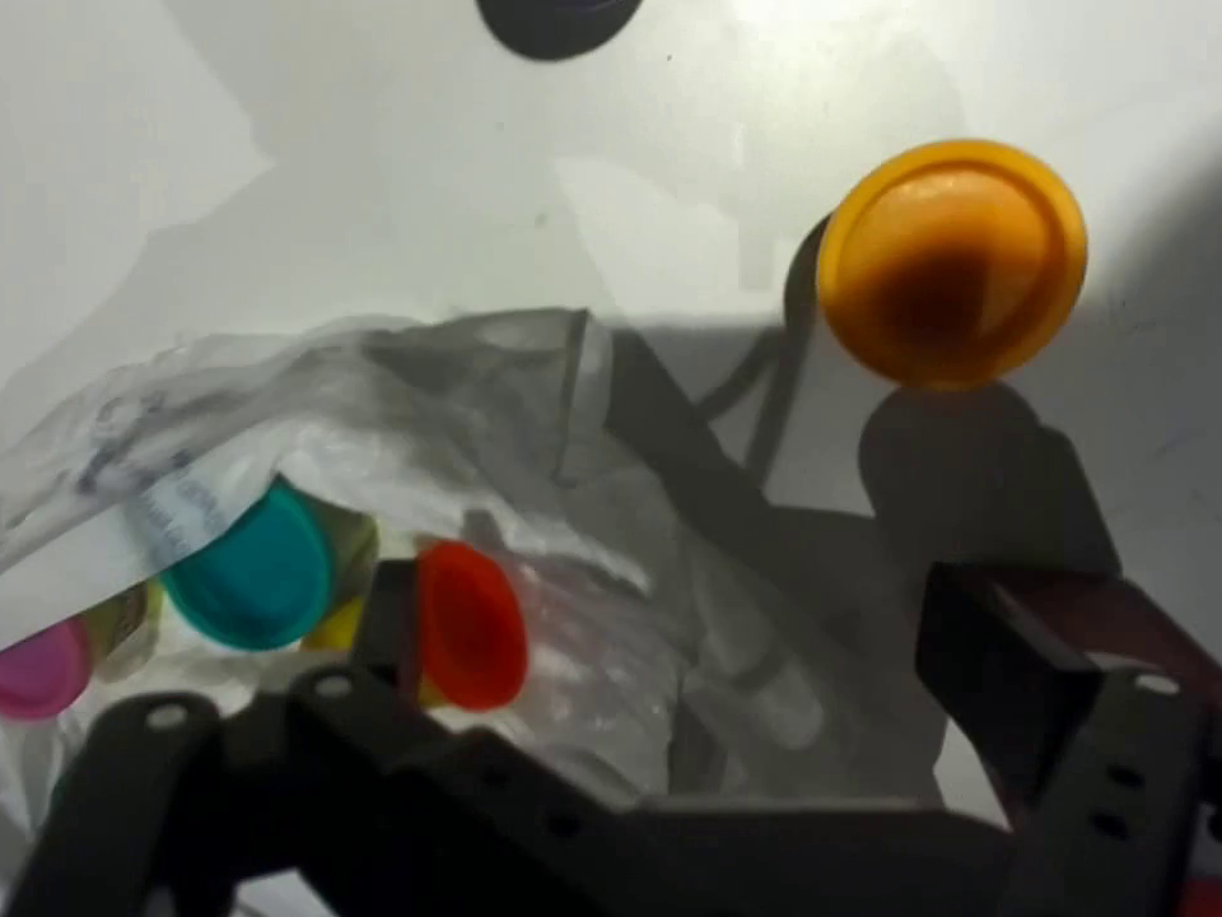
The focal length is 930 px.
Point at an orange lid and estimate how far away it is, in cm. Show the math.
Position in the image: (952, 263)
Endpoints: (866, 176), (1039, 350)
Span in pixels = sqrt((1039 - 866)^2 + (350 - 176)^2) = 245 px
True span: about 5.1 cm
Distance = focal length * true span / span in pixels = 930 * 5.1 / 245 = 19.4 cm
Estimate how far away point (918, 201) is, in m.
0.191
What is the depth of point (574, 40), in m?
0.247
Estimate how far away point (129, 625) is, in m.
0.316
